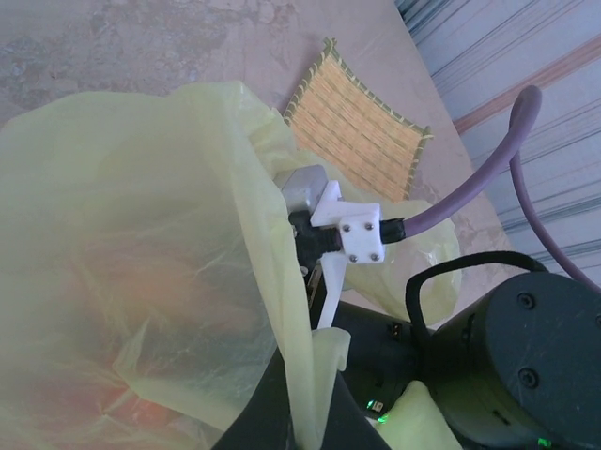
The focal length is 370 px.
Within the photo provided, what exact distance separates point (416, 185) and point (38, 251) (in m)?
0.478

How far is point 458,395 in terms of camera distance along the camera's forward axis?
5.44 inches

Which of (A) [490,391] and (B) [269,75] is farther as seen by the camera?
(B) [269,75]

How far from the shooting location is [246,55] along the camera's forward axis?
44.4cm

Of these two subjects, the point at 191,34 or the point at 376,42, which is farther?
the point at 376,42

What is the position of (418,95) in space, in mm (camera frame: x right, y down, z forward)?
(212, -223, 637)

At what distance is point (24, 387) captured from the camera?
229 millimetres

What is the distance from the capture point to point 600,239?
610 mm

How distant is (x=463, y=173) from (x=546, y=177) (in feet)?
0.493

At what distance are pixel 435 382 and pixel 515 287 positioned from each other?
55 mm

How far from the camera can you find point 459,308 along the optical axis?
20.45 inches

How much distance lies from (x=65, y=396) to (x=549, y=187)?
0.747m

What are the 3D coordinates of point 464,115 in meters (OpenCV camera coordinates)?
(0.330, -0.210, 0.715)

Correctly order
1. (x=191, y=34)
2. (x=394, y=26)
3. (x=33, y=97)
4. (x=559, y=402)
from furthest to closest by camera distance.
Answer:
1. (x=394, y=26)
2. (x=191, y=34)
3. (x=33, y=97)
4. (x=559, y=402)

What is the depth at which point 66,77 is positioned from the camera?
0.319m

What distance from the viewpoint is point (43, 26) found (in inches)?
12.67

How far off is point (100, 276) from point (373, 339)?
18.8 centimetres

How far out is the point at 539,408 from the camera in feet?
0.355

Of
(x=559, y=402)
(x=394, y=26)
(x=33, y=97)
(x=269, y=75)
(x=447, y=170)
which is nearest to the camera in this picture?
(x=559, y=402)

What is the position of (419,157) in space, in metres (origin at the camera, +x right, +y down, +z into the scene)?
(0.184, -0.099, 0.548)

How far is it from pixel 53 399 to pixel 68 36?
0.306 meters

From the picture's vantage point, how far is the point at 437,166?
1.969 feet

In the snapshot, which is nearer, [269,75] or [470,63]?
[269,75]
